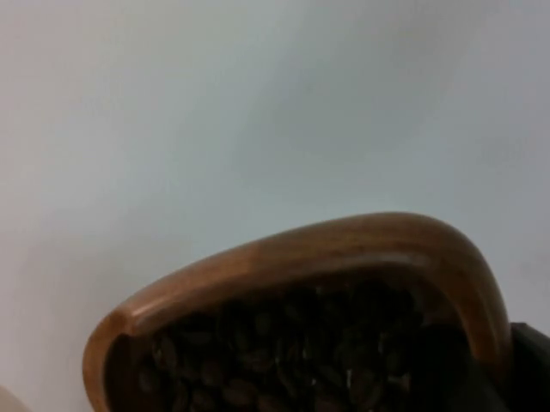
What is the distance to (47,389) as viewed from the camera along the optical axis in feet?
1.248

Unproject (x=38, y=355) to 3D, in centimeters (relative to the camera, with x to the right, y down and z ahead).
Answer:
(-17.0, 9.7, 38.1)

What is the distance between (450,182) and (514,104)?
6.2 centimetres

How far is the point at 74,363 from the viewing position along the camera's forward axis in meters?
0.378

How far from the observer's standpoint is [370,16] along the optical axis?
0.345 m

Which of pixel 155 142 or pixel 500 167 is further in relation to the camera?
pixel 155 142

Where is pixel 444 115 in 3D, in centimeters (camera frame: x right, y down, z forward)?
(11.0, -6.8, 34.1)

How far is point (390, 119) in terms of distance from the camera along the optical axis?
345 millimetres

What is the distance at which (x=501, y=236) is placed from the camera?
338 millimetres

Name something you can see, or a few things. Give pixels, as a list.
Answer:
- cup (343, 254)

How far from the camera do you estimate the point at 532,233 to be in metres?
0.335

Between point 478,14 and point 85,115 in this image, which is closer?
point 478,14

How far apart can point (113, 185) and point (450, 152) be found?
0.230 metres

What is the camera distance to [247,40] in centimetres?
35.6

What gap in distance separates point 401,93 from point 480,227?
0.101m

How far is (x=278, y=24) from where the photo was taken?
1.159 ft

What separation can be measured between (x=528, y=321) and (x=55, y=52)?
1.207 feet
